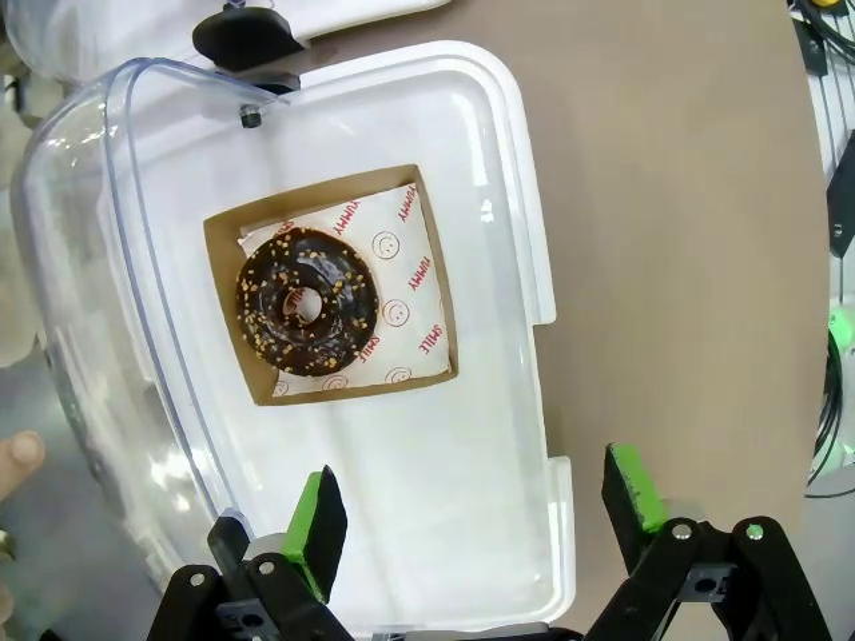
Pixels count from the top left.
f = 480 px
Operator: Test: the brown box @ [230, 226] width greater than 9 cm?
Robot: yes
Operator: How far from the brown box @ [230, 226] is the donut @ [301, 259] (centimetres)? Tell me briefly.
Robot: Just about 5 cm.
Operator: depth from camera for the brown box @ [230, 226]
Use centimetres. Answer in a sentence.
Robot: That's 29 cm.
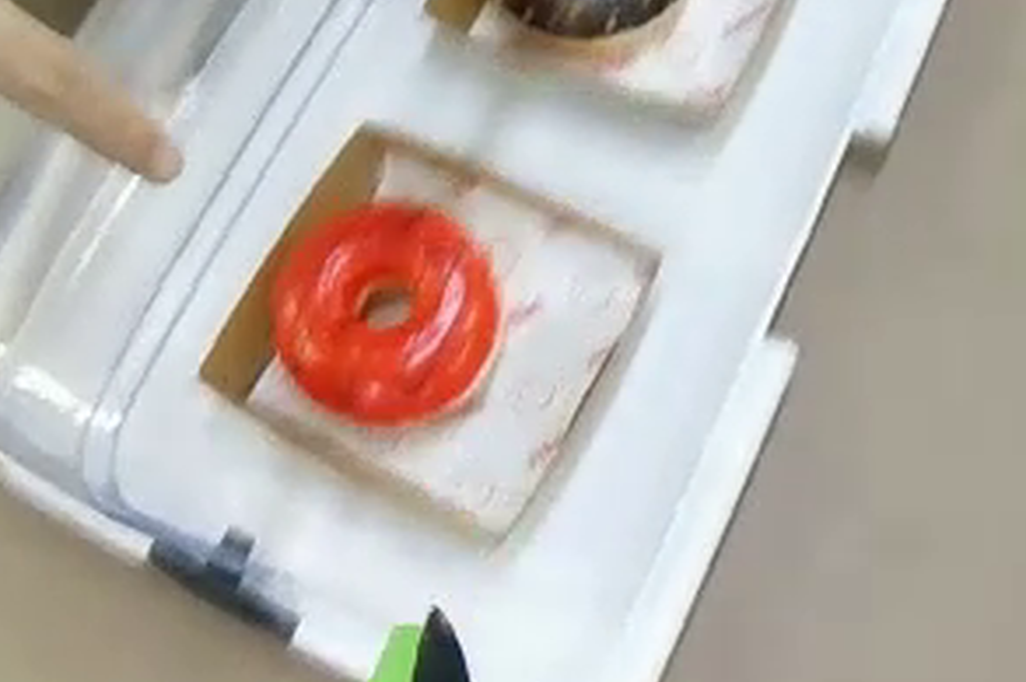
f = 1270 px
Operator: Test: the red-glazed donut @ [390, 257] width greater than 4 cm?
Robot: yes
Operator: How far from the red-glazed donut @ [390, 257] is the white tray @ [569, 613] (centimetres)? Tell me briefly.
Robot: Just about 15 cm.
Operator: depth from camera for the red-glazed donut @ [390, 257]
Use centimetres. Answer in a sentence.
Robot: That's 48 cm.
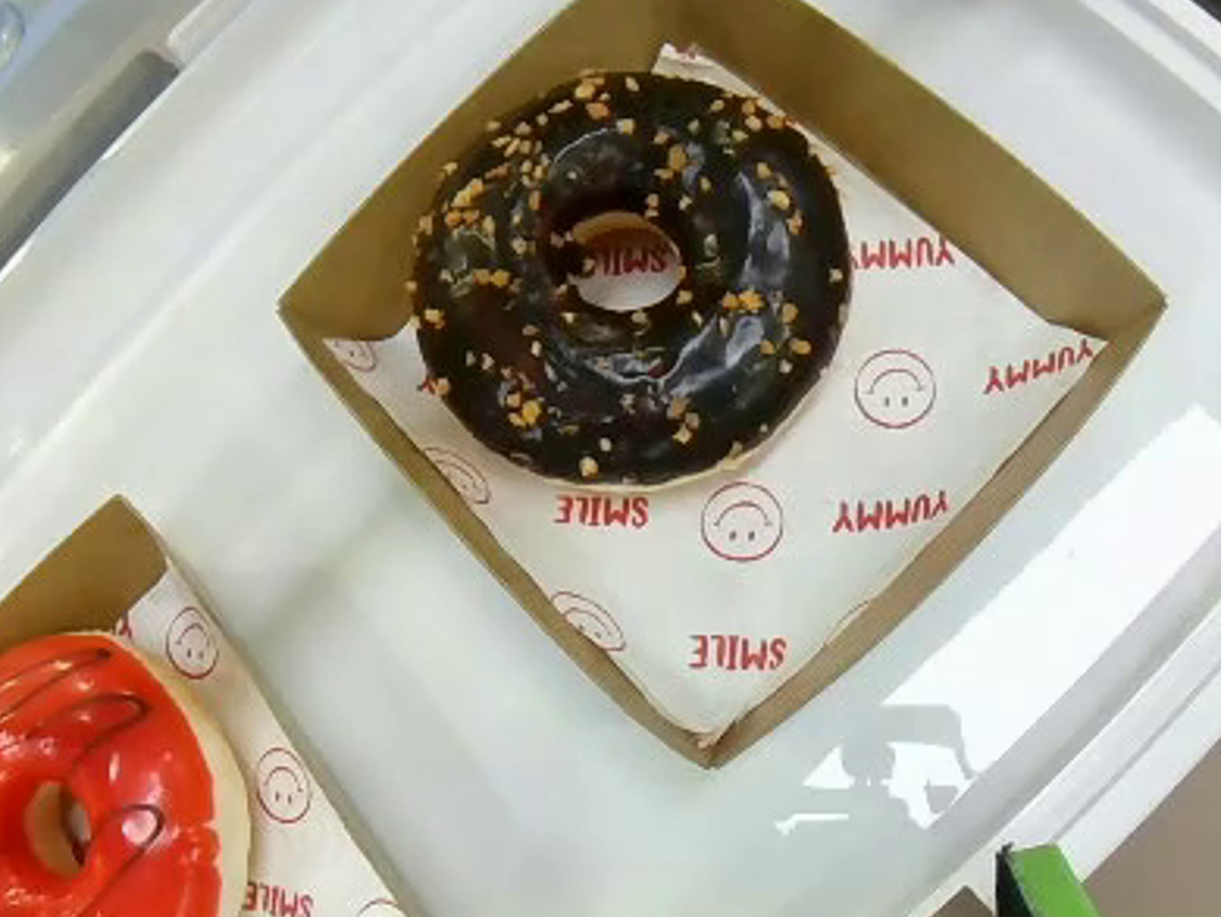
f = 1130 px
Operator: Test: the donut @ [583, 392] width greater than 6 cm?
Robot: yes
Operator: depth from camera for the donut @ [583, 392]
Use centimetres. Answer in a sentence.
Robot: That's 22 cm.
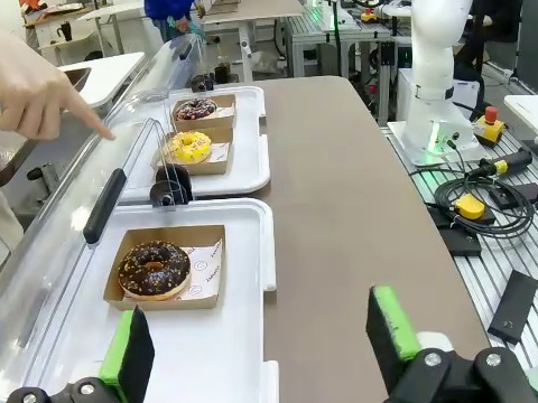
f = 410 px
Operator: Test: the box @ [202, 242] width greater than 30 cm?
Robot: no
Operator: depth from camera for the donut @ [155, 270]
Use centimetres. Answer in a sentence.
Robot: That's 50 cm.
